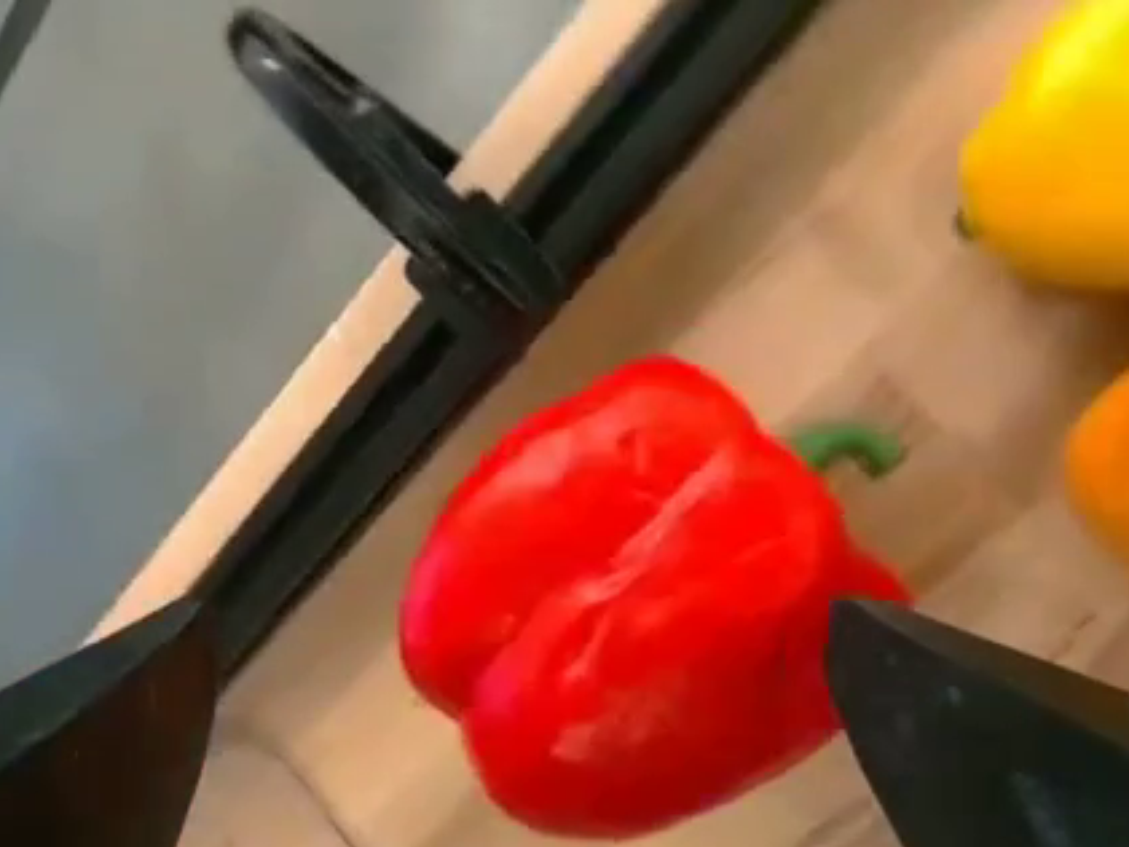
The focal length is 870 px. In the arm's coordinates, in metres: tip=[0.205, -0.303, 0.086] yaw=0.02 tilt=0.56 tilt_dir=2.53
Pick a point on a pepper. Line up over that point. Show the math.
Pepper: pixel (618, 604)
Going straight down, the gripper lands at: (610, 602)
Error right in the image ≈ 0.001 m
Error up in the image ≈ 0.000 m
Image right, in the arm's axes = (cos(yaw), sin(yaw)) = (cos(0.02), sin(0.02)) = (1.000, 0.020)
Image up, in the arm's axes = (-sin(yaw), cos(yaw)) = (-0.020, 1.000)
Move = error right × image right + error up × image up = 0.001 × (1.000, 0.020) + 0.000 × (-0.020, 1.000) = (0.001, 0.000) m
Goal = tip + move = (0.205, -0.303) + (0.001, 0.000) = (0.206, -0.303) m
Distance to move = √(0.001² + 0.000²) = 0.001 m
Lined up before the move (within 0.02 m)? 0.001 < 0.02, so yes
